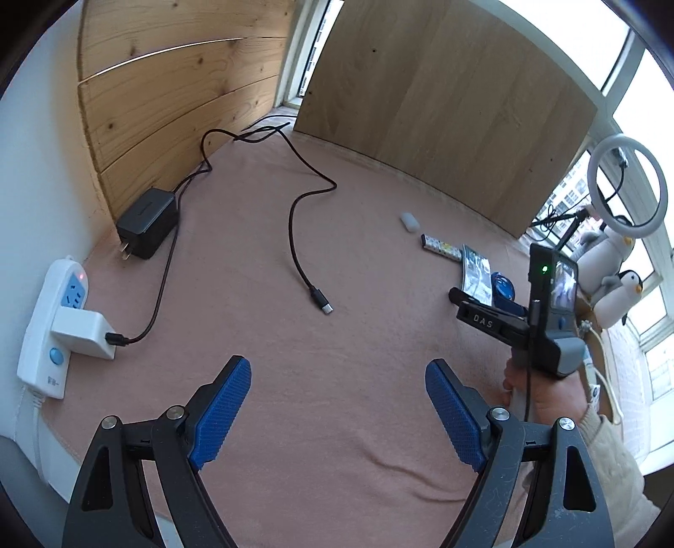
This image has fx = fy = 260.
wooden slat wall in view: Yes.
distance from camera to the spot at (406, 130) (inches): 16.2
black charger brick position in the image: (145, 221)
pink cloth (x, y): (295, 380)
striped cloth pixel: No striped cloth in view.
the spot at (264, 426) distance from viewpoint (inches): 6.9
